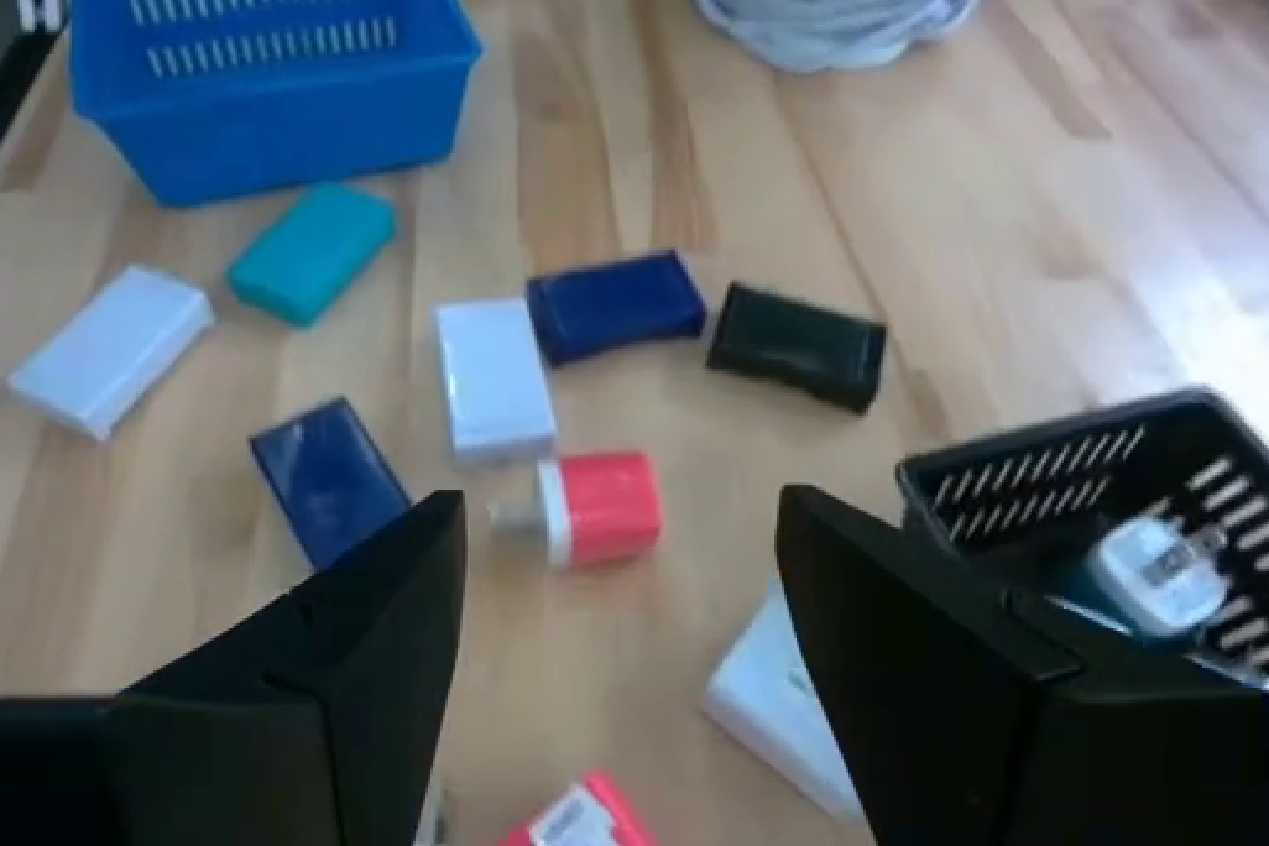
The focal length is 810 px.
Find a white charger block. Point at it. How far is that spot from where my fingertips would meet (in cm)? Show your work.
Where the fingertips would meet: pixel (645, 538), depth ≈ 10.9 cm
White charger block: pixel (82, 379), depth ≈ 26.5 cm
Forward = object depth - fingertip depth = 26.5 - 10.9 = 15.6 cm
Right of the fingertips ≈ -17.1 cm
Down from the fingertips ≈ -2.5 cm
Total distance = sqrt(forward^2 + right^2 + down^2) = sqrt(15.6^2 + (-17.1)^2 + (-2.5)^2) = 23.3 cm
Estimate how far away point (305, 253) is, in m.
0.308
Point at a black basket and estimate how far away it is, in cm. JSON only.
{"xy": [1017, 498], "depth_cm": 24.9}
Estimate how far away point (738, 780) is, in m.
0.220
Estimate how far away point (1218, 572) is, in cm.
23.9
